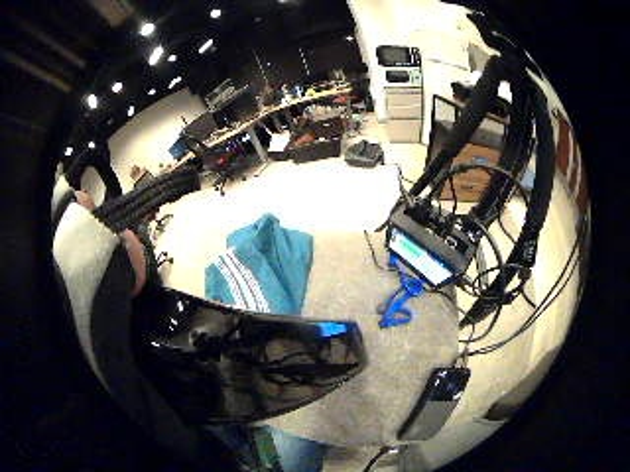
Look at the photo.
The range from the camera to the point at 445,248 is 15.6 cm.
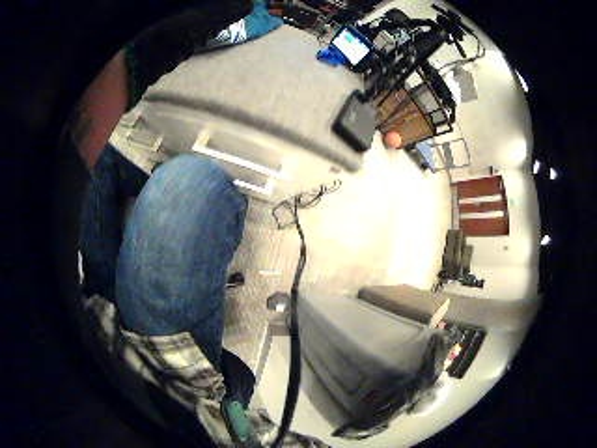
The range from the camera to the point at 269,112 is 15.7 cm.
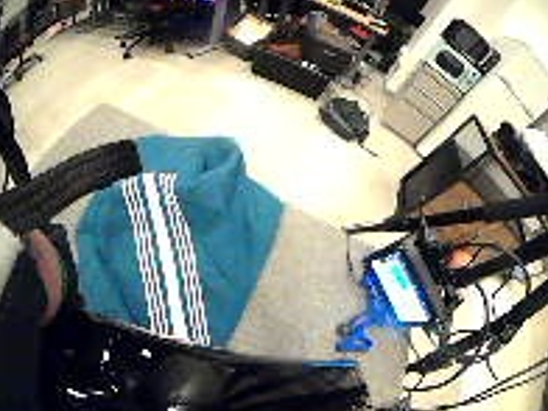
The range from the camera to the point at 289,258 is 31.6 cm.
